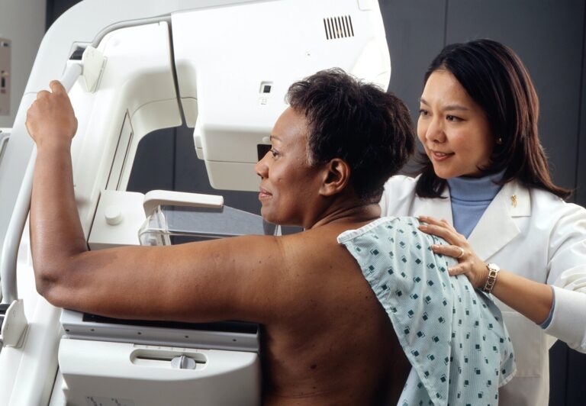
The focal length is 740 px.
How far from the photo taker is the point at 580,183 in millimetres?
3100

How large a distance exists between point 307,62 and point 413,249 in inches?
22.5

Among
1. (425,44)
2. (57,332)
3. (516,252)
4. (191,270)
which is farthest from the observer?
(425,44)

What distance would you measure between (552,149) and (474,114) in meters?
1.68

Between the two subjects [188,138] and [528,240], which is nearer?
[528,240]

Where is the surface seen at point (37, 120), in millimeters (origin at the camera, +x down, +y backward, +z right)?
(-156, -1409, -484)

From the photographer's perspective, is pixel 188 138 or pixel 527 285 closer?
pixel 527 285

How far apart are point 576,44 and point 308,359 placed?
7.86 ft

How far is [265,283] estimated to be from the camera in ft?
3.67

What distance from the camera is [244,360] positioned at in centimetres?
120

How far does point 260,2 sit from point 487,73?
1.68 feet

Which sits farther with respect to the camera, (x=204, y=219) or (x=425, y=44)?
(x=425, y=44)

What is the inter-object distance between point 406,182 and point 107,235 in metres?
0.73

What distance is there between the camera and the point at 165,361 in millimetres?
1244

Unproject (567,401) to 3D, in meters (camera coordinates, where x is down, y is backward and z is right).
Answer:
(0.83, -3.12, 1.15)

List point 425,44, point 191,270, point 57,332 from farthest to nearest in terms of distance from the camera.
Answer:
point 425,44, point 57,332, point 191,270

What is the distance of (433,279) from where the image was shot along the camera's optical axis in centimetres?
116

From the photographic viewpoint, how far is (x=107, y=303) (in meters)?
1.15

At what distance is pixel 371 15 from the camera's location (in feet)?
5.26

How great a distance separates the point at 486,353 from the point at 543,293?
0.89 feet

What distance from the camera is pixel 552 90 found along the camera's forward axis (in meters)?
3.09

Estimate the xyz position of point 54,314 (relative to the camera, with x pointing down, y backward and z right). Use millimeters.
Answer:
(207, -1376, -442)

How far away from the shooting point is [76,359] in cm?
121
